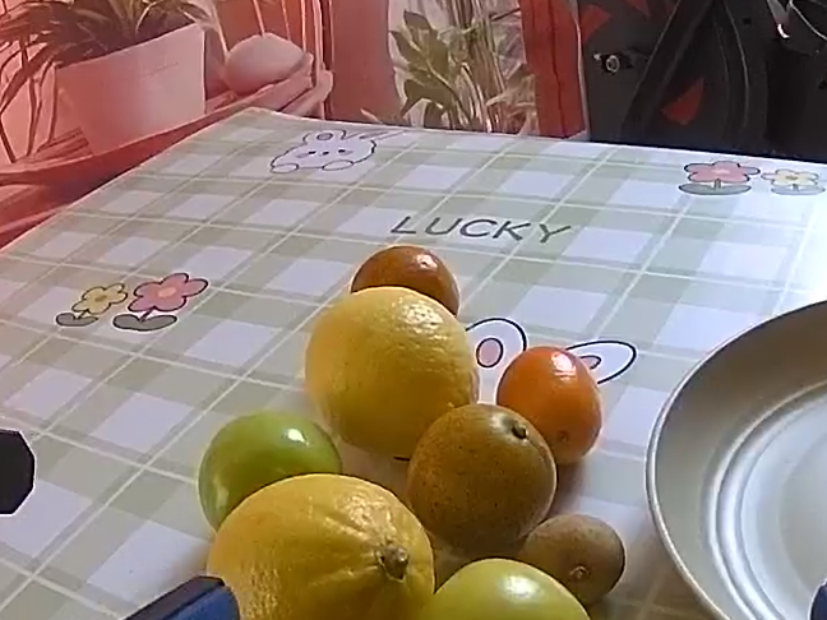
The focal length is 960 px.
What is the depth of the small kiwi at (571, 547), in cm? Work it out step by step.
Real size: about 2.6 cm
Opposite edges: (539, 524), (618, 581)
Size in pixels = sqrt((618 - 539)^2 + (581 - 524)^2) = 97 px
Depth = focal length * real size / size in pixels = 960 * 2.6 / 97 = 25.7 cm
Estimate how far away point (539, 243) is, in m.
0.454
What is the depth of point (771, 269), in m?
0.407
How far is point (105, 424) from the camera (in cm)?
36.3
